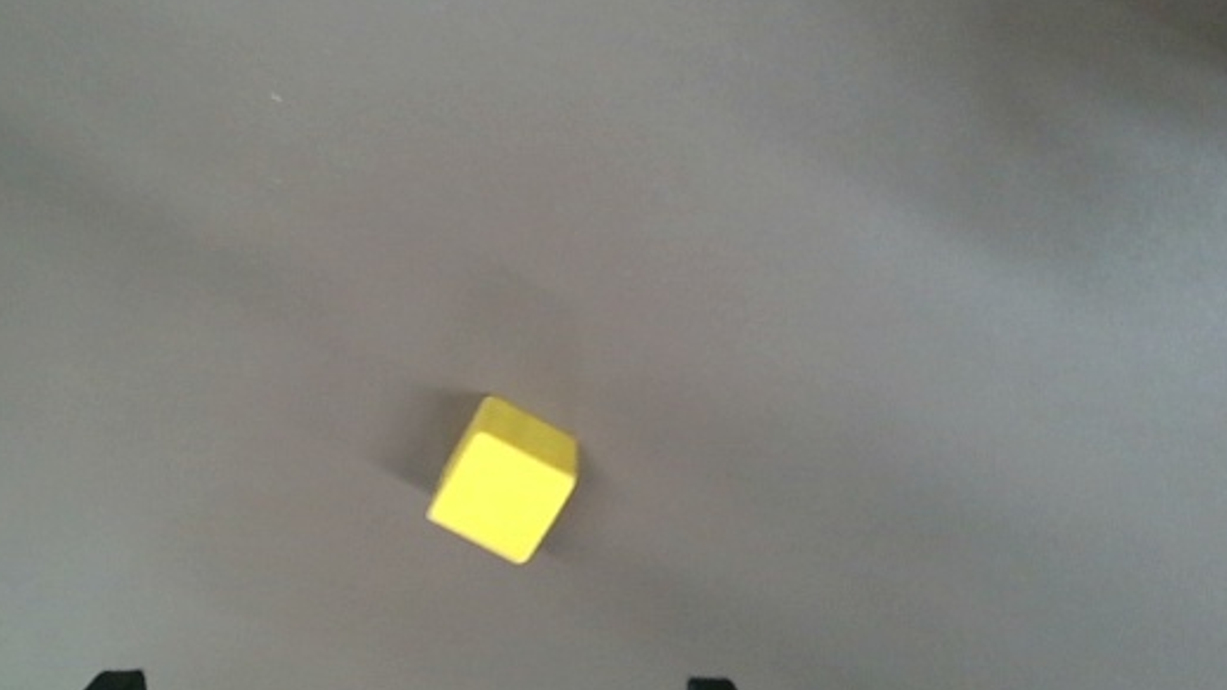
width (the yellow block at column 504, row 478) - 5.4 centimeters
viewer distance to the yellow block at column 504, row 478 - 40.3 centimeters
